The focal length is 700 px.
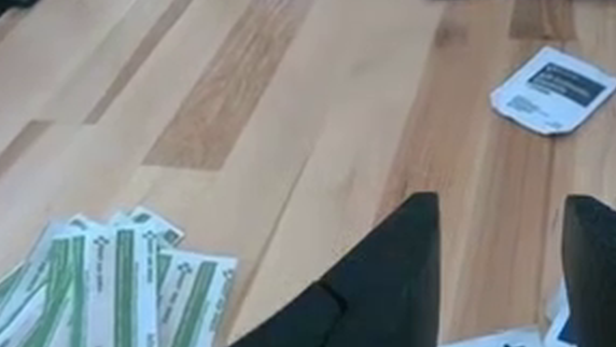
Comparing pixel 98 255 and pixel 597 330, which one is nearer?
pixel 597 330

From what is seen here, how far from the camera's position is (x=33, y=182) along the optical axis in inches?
15.58

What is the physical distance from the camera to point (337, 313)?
70 mm

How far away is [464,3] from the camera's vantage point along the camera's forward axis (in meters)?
0.42

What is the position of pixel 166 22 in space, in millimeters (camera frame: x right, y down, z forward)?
(-91, -101, 478)

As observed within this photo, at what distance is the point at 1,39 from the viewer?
511mm

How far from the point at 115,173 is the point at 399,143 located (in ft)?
0.49

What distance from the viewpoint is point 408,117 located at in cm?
35.9

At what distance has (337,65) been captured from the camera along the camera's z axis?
403 mm

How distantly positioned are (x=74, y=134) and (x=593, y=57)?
29.0 centimetres

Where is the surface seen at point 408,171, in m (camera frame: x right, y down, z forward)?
(0.049, -0.001, 0.335)

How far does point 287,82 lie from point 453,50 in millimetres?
96

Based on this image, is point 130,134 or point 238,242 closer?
point 238,242

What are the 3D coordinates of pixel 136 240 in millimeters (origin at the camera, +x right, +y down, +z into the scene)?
(-72, 28, 328)

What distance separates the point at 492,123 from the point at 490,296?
0.10 m

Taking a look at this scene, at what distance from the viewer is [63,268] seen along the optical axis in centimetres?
32.7

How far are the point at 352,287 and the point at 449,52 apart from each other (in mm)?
330

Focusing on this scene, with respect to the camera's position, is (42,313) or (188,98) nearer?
(42,313)

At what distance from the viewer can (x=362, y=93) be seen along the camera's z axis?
0.38 metres

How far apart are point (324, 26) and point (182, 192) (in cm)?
14.2

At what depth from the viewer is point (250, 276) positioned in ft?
1.04

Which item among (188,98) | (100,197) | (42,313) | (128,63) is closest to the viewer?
(42,313)

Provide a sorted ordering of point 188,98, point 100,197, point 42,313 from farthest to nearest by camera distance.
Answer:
point 188,98 > point 100,197 > point 42,313
